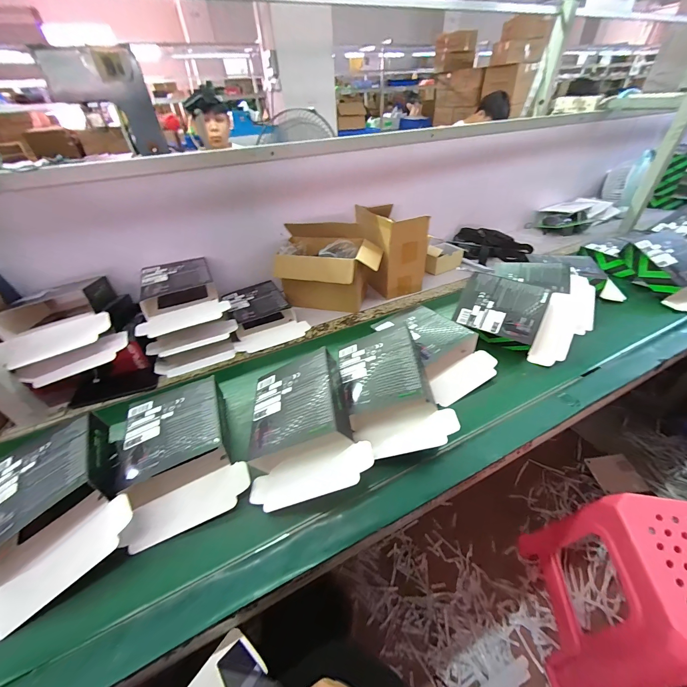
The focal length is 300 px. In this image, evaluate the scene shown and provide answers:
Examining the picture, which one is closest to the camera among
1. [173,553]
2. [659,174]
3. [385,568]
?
[173,553]

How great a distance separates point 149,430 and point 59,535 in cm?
16.7

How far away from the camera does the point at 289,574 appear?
39.1cm

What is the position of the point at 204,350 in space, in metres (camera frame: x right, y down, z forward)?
(-0.339, 0.018, 0.728)

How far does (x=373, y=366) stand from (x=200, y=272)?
490mm

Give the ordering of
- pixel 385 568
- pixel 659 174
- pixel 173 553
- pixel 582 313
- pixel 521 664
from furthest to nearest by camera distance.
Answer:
pixel 659 174
pixel 385 568
pixel 521 664
pixel 582 313
pixel 173 553

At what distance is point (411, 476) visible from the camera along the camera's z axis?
0.494 meters

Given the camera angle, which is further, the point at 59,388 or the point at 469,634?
the point at 469,634

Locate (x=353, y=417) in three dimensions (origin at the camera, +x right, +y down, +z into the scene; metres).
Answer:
(0.020, 0.142, 0.572)

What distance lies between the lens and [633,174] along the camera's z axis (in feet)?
4.463

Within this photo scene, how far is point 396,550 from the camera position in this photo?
1061mm

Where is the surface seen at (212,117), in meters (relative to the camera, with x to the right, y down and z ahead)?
(-0.665, -1.145, 1.518)

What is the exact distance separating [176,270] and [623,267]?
4.349 feet

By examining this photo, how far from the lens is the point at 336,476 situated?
44.8cm

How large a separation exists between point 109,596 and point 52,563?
9.3 centimetres

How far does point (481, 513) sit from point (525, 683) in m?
0.419

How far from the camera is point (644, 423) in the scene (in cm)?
134.0

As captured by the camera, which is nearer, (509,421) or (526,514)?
(509,421)

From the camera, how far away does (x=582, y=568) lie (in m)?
1.004

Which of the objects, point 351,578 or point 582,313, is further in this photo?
point 351,578

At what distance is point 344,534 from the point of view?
1.387 ft

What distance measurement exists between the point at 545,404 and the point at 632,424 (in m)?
1.250

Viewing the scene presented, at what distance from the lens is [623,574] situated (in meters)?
0.653
